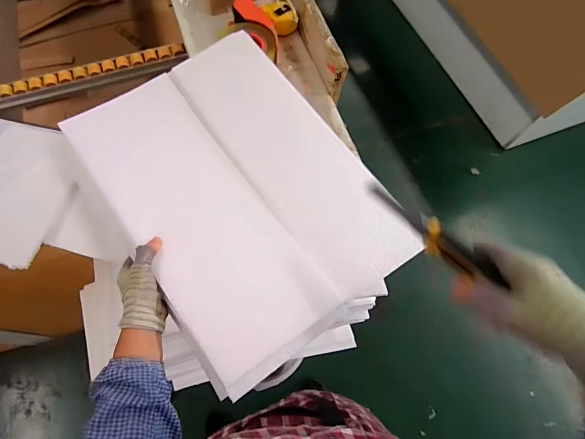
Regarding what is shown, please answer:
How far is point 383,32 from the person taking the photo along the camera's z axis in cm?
182.4

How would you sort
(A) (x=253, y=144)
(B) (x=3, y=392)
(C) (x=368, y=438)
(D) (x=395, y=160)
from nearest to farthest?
(C) (x=368, y=438)
(A) (x=253, y=144)
(B) (x=3, y=392)
(D) (x=395, y=160)

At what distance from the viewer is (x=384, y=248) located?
0.513 meters

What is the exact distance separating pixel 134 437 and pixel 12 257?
1.184ft

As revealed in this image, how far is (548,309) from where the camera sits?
0.301 metres

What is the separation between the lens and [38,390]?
1.220 m

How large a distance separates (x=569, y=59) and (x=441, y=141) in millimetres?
534

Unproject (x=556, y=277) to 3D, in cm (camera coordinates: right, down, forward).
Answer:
(21.4, 4.7, 31.7)

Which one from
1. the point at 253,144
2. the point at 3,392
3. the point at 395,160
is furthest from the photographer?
the point at 395,160

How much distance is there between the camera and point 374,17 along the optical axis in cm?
185.4

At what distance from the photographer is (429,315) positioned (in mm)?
1395

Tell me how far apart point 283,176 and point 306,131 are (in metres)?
0.088

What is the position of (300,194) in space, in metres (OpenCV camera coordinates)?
(0.010, -0.037, 0.542)

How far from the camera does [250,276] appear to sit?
0.480 metres

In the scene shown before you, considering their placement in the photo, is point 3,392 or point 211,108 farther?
point 3,392

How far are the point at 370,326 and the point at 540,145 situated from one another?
117.1 centimetres

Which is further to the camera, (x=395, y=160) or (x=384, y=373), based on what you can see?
(x=395, y=160)

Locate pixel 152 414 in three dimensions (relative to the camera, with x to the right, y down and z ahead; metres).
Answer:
(-0.154, 0.212, 0.381)

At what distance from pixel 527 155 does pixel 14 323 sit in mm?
2097

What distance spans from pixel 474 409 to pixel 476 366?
142 millimetres

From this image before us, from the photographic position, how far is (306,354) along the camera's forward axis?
984mm

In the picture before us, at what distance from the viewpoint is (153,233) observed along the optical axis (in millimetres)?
499
